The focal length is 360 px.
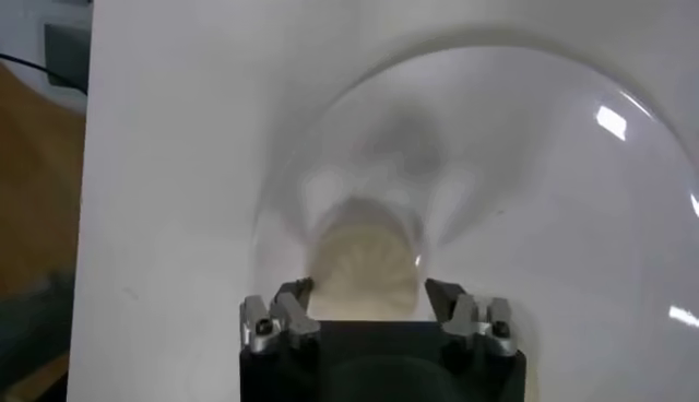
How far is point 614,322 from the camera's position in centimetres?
26.1

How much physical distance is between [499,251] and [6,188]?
4.171ft

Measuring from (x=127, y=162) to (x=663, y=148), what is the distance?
37.1 centimetres

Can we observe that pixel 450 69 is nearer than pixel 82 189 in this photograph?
Yes

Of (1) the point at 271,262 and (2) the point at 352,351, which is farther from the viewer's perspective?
(1) the point at 271,262

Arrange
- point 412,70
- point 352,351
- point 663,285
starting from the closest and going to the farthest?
point 352,351 < point 412,70 < point 663,285

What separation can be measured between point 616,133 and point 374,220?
17.3cm

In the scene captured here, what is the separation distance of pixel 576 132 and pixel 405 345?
0.632ft

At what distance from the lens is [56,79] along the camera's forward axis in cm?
74.5

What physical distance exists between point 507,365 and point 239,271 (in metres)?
0.19

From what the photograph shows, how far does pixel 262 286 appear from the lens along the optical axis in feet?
0.81

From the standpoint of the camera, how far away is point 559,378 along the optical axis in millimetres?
268

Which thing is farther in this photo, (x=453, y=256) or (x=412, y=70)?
(x=453, y=256)

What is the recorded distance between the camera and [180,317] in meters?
0.27

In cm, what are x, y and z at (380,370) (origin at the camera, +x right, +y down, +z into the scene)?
(1.0, 6.2, 13.1)

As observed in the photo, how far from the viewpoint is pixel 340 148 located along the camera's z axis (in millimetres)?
236

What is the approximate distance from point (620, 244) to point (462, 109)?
151 mm

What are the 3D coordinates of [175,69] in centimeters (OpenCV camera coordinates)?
(-12.7, -9.5, 25.3)

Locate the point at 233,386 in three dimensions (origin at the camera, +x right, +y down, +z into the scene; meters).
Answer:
(-0.093, 0.141, 0.274)

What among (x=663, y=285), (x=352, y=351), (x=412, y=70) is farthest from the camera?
(x=663, y=285)

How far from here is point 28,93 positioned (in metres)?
0.90

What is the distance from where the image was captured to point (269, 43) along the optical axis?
25.1 cm

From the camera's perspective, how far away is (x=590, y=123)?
0.781 ft
